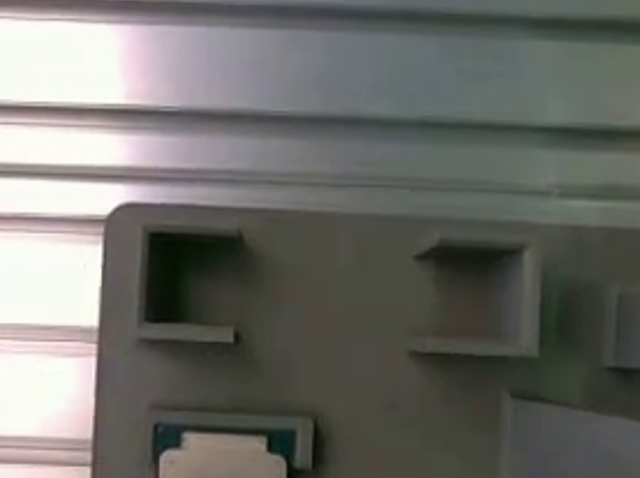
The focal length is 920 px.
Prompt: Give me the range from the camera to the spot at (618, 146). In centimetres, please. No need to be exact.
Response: 35

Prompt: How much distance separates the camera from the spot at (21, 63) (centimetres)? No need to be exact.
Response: 33

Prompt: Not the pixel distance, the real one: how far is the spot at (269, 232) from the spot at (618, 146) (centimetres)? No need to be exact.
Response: 13

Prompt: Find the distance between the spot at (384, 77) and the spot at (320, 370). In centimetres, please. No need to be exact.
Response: 11

